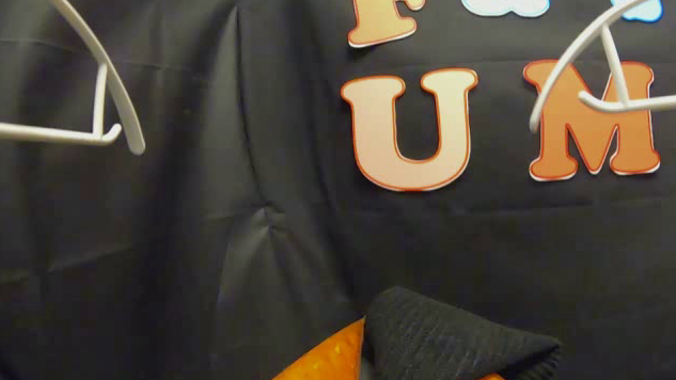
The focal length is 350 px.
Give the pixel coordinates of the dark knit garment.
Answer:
(441, 354)

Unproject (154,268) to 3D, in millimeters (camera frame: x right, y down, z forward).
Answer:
(-375, 184, 605)

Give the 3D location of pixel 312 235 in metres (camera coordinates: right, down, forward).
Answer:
(-0.069, 0.136, 0.892)

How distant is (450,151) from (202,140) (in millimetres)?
564

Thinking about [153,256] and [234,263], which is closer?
[153,256]

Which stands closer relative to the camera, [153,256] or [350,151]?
[153,256]

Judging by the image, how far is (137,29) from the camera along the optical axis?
0.526 m

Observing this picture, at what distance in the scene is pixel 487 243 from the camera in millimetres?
725

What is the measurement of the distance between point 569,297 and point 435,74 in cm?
71.8

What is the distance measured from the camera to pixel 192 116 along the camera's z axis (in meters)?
0.704

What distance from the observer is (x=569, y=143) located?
0.629 m

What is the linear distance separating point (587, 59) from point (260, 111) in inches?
32.35

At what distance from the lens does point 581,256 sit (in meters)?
0.655

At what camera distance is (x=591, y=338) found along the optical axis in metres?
0.685

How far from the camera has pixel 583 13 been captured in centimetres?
55.7

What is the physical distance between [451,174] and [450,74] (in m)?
0.259

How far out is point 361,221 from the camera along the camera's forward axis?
843 millimetres

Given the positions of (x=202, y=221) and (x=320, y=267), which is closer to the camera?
(x=202, y=221)
